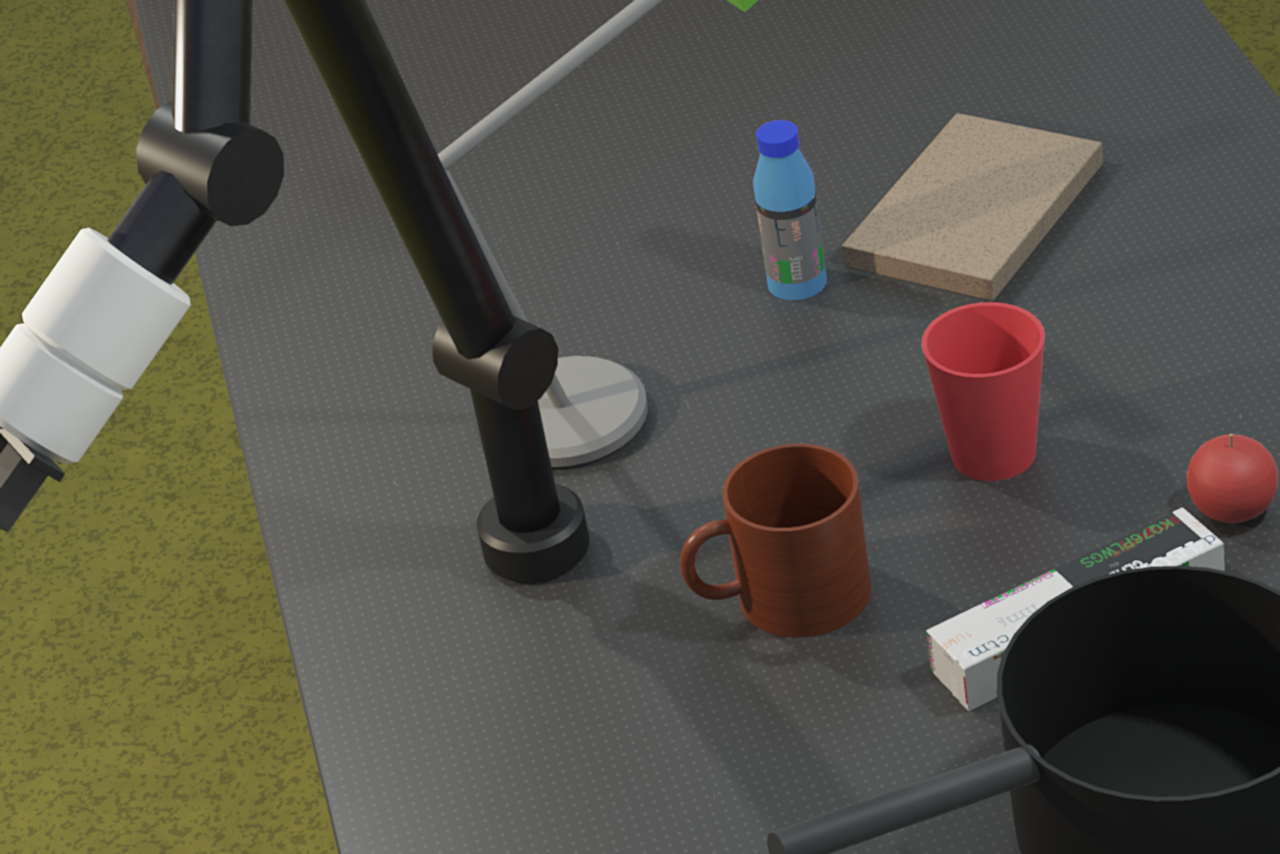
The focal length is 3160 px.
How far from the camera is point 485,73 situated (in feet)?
8.89

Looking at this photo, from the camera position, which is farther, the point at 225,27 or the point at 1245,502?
the point at 1245,502

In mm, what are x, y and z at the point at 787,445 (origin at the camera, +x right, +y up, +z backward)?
(98, -12, -2105)

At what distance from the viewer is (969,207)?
241.7cm

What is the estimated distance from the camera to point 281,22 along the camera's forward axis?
9.275ft

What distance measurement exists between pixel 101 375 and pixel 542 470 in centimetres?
44.8

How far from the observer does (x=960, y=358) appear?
2199mm

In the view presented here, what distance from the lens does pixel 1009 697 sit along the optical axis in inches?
74.64

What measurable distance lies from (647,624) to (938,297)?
0.40 m

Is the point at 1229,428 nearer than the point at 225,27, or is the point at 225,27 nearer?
the point at 225,27

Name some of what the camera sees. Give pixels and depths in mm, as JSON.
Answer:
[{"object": "bottle", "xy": [788, 214], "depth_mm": 2341}, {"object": "mug", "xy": [795, 561], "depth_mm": 2052}]

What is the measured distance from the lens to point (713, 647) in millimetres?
2098

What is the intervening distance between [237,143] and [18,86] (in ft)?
8.57

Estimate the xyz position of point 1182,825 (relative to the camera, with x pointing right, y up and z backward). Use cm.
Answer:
(30.7, -22.5, -178.5)

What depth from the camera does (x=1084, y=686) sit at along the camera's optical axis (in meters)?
1.97

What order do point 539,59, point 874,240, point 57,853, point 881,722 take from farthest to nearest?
point 57,853 → point 539,59 → point 874,240 → point 881,722

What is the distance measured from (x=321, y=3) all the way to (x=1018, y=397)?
579mm

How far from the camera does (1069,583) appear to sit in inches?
80.35
